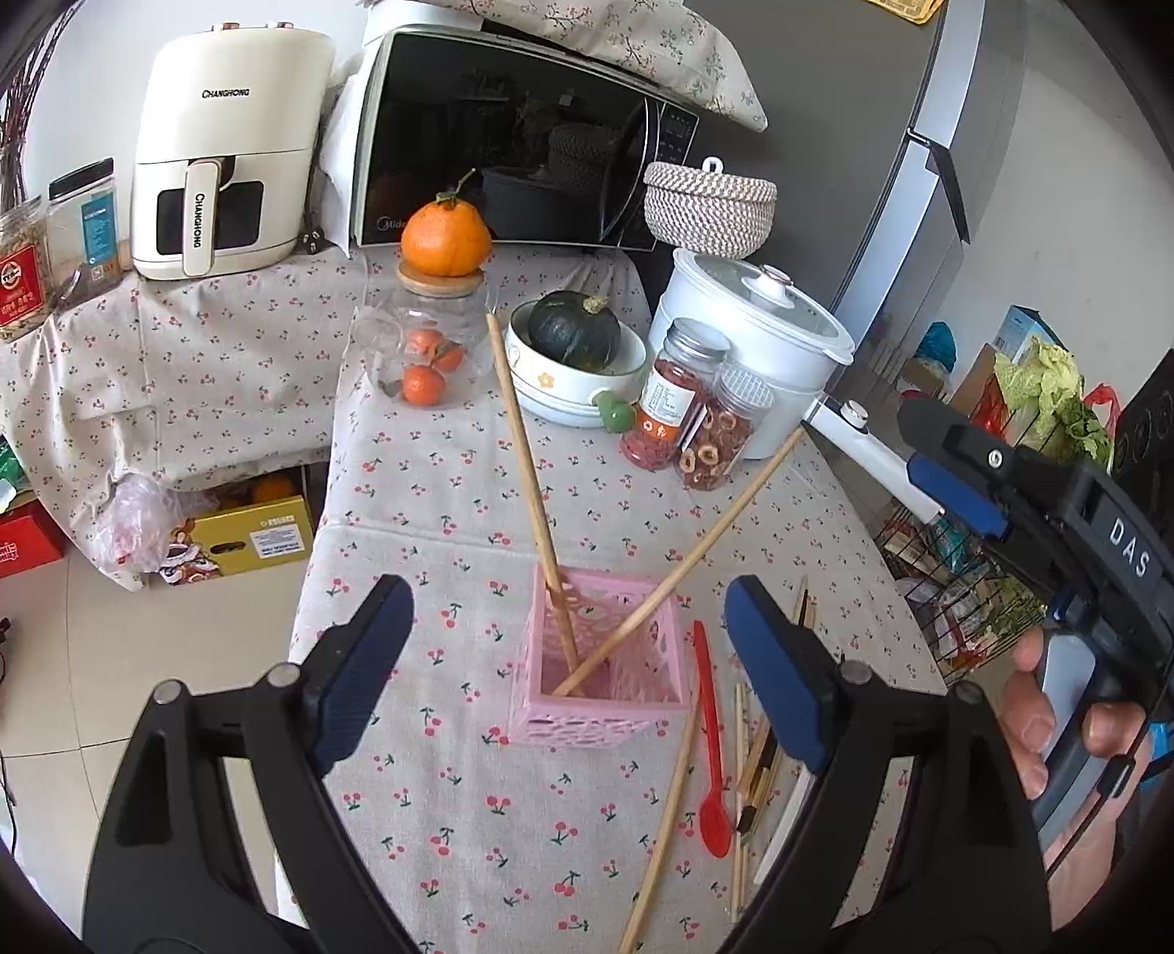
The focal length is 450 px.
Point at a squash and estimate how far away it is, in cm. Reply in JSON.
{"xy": [572, 326], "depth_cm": 42.5}
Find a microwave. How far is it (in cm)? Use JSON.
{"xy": [556, 133], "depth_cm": 43.2}
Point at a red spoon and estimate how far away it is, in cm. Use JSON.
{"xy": [715, 823], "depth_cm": 21.0}
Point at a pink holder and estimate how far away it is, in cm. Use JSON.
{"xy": [642, 687], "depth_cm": 22.6}
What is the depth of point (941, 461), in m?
0.107
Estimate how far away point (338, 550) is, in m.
0.293
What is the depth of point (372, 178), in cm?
35.6
